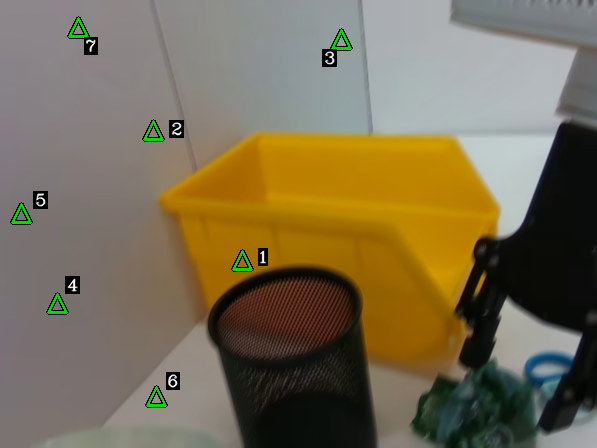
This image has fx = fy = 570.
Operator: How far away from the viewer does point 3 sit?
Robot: Approx. 691 millimeters.
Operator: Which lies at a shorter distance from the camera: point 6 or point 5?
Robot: Point 5.
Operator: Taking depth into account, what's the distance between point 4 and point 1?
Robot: Approx. 128 millimeters.
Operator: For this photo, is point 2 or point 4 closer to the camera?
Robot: Point 4.
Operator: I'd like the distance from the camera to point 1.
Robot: Approx. 417 millimeters.
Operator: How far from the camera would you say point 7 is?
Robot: Approx. 342 millimeters.
